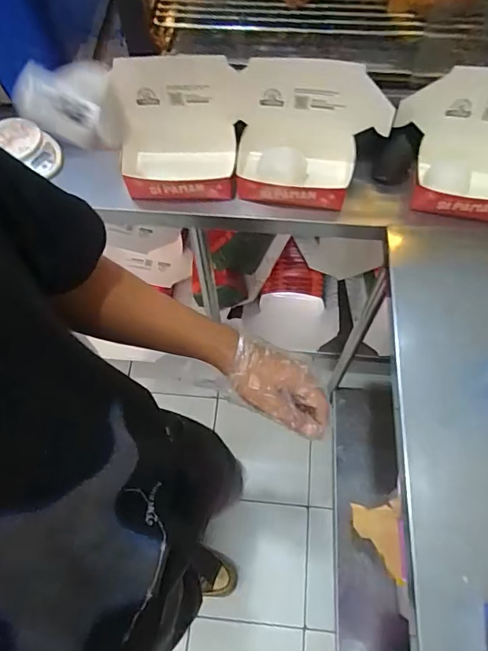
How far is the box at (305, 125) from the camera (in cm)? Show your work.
Endpoints: (238, 116), (394, 116)
Physical span ≈ 25.5 cm
Apparent span = 394 − 238 = 156 px
Focal length ≈ 470 px
Distance = focal length × physical span / apparent span = 470 × 25.5 / 156 = 76.8 cm
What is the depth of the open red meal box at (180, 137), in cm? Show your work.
Endpoints: (173, 56), (173, 200)
Physical span ≈ 24.2 cm
Apparent span = 200 − 56 = 144 px
Distance = focal length × physical span / apparent span = 470 × 24.2 / 144 = 79.0 cm
